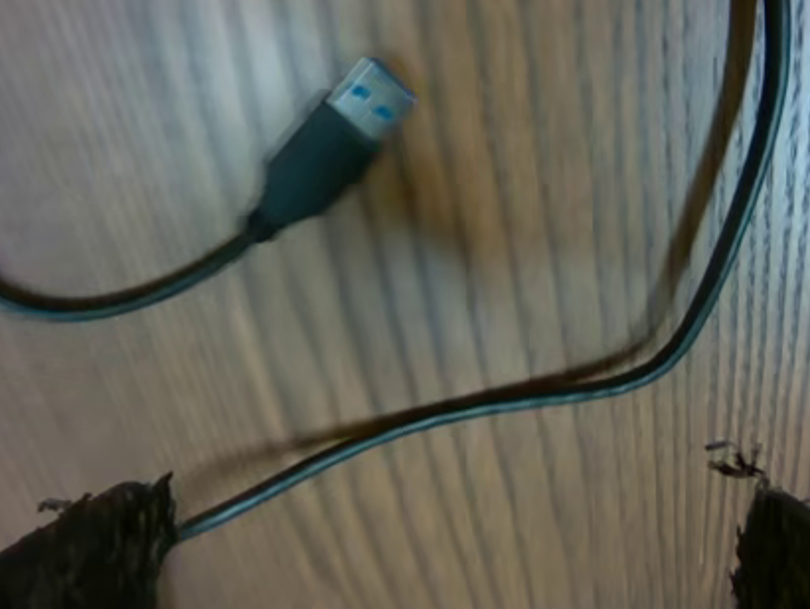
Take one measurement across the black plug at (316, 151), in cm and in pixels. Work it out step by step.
Real span ~ 1.6 cm
Edge pixels: (295, 133), (354, 183)
Apparent span = sqrt((354 - 295)**2 + (183 - 133)**2) = 77 px
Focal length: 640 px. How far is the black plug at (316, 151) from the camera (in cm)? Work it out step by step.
Depth = focal length * real span / apparent span = 640 * 1.6 / 77 = 13.3 cm
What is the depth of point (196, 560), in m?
0.191
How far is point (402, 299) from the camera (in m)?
0.154
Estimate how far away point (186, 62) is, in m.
0.133
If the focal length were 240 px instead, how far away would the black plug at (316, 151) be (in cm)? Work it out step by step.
Depth = focal length * real span / apparent span = 240 * 1.6 / 77 = 5.0 cm
